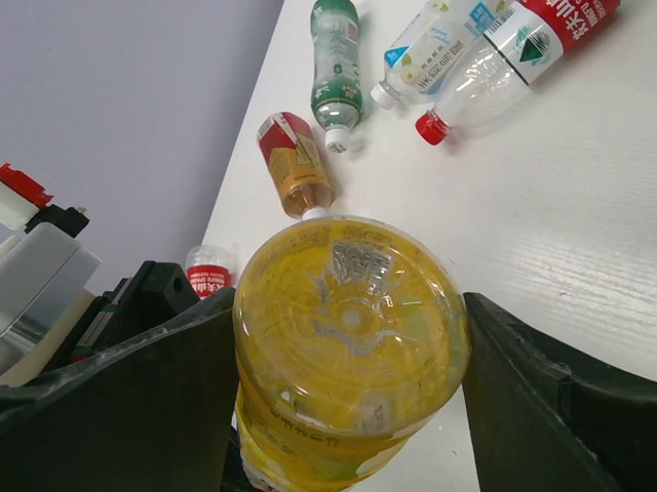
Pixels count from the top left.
[request] Which is farther away in this picture, point (x=249, y=63) or point (x=182, y=309)?
[reply] point (x=249, y=63)
[request] Which is farther away in this picture, point (x=474, y=270) or point (x=620, y=116)?
[reply] point (x=474, y=270)
[request] Which is farther away in this picture, point (x=208, y=104) or point (x=417, y=220)?
[reply] point (x=208, y=104)
